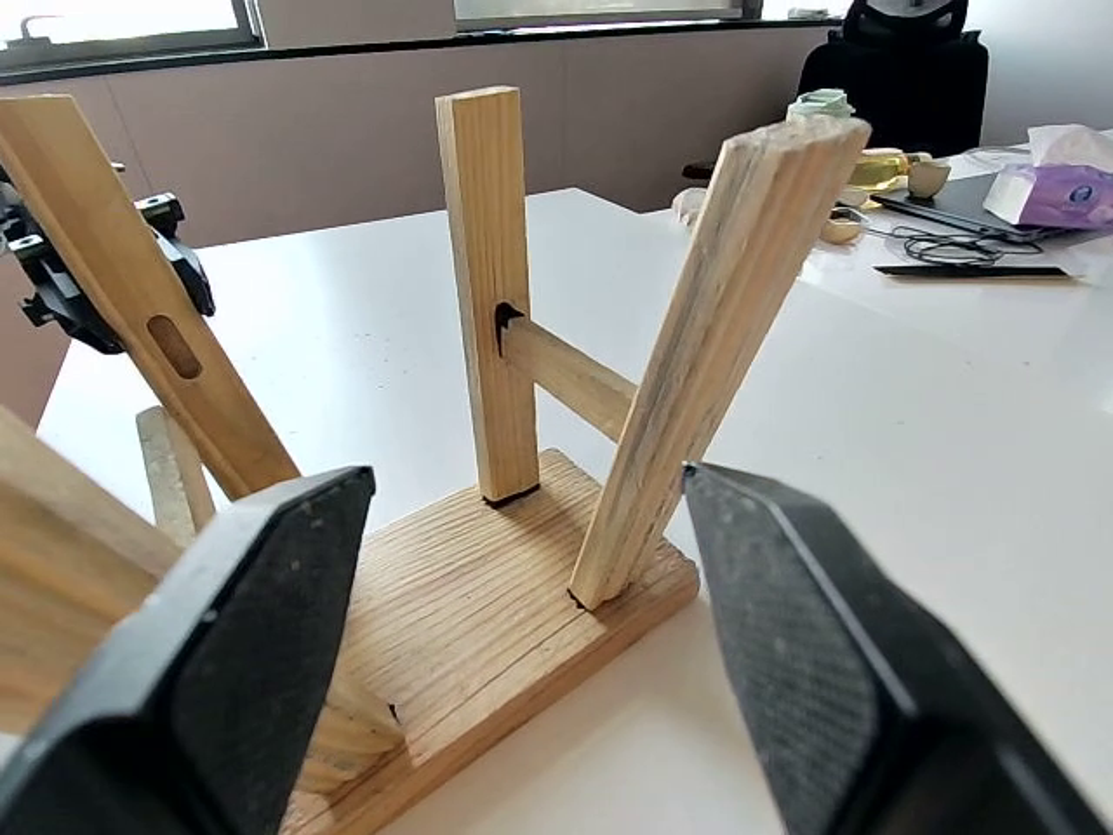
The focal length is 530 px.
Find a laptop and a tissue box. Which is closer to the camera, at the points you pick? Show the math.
Laptop: at (957, 207), depth ≈ 75.2 cm
Tissue box: at (1030, 195), depth ≈ 67.4 cm
Compare the depths: 67.4 < 75.2
Answer: tissue box
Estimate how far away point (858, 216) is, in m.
0.70
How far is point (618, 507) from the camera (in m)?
0.20
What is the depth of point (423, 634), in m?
0.25
